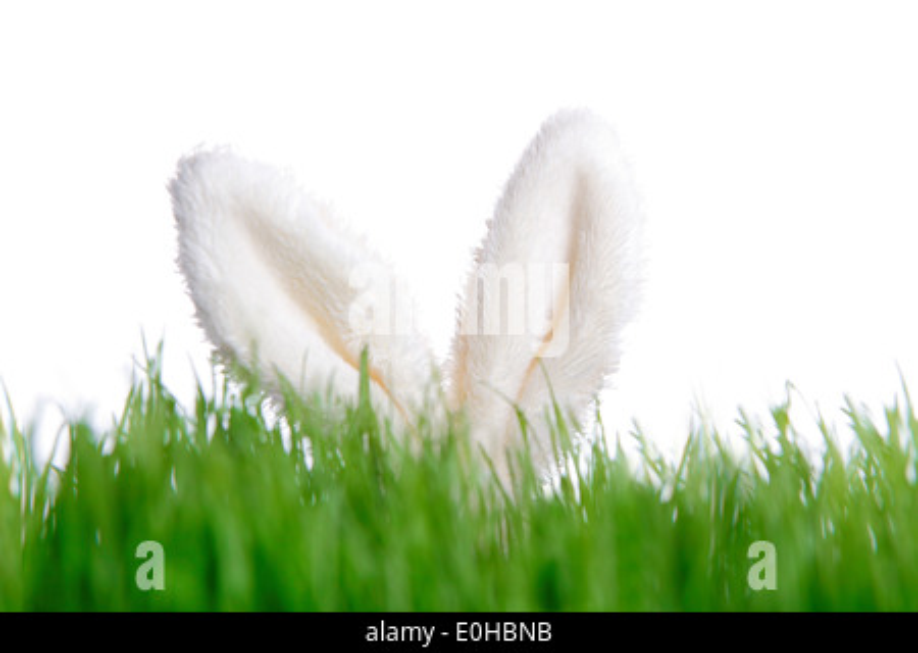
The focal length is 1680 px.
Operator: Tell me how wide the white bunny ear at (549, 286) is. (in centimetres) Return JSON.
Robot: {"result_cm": 8.9}
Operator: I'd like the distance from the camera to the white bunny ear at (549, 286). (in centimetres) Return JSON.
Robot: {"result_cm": 92.9}
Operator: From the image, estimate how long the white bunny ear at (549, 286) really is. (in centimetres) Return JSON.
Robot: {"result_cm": 20.0}
